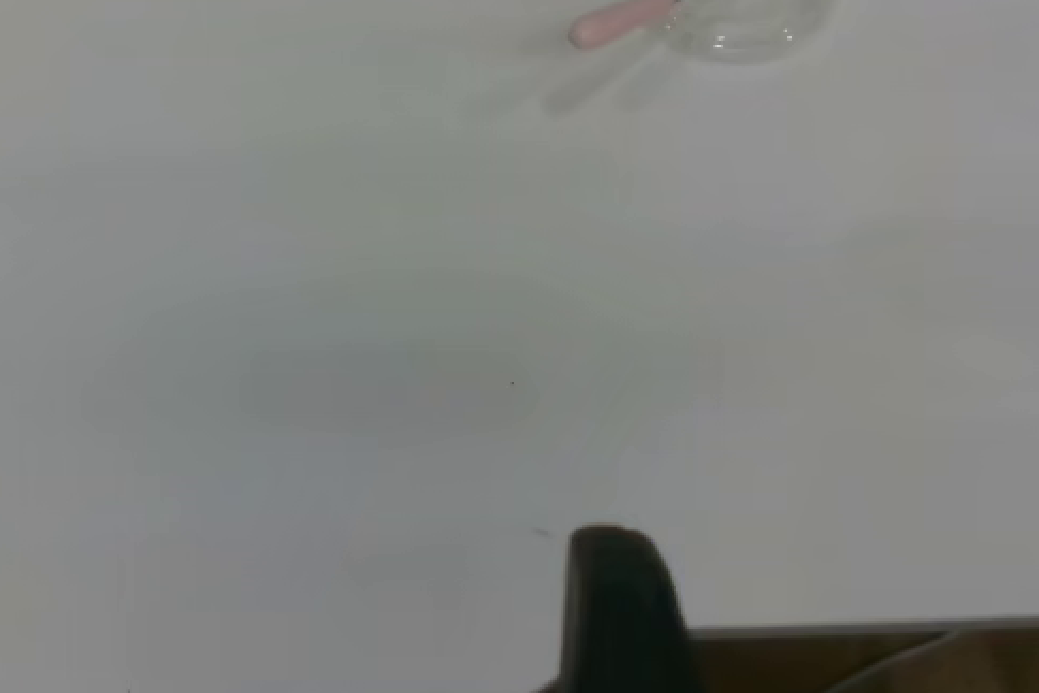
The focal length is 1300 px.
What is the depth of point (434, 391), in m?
0.50
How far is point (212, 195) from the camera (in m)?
0.53
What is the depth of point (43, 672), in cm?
45.4
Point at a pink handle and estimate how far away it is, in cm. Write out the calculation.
Position in the image: (602, 26)
Opposite edges: (570, 37), (675, 2)
Size in the image = sqrt((675 - 570)^2 + (37 - 2)^2) = 111 px
Physical size ≈ 4.8 cm
Depth = focal length * physical size / size in the image = 1300 * 4.8 / 111 = 56.2 cm
